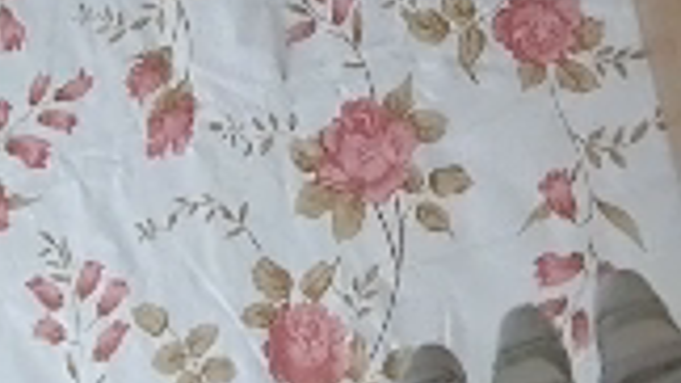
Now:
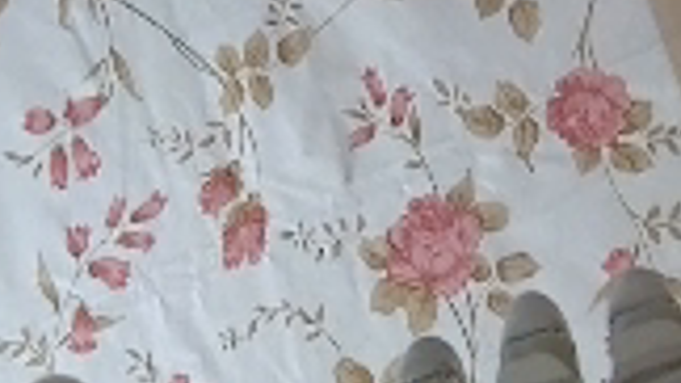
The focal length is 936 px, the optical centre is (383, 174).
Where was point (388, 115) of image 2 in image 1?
[330, 12]
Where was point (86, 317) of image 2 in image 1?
[0, 195]
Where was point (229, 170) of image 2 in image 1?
[159, 55]
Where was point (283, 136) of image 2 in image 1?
[219, 24]
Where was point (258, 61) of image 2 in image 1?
out of view
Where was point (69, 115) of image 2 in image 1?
out of view
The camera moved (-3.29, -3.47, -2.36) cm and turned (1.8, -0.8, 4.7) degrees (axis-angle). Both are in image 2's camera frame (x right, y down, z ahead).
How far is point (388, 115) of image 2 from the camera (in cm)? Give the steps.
Match in image 1: (330, 12)
Lens distortion: small, but non-square pixels can throw off triangulation
Estimated depth ≈ 57.6 cm
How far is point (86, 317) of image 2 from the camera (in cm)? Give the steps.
Match in image 1: (0, 195)
Lens distortion: small, but non-square pixels can throw off triangulation
Estimated depth ≈ 58.7 cm
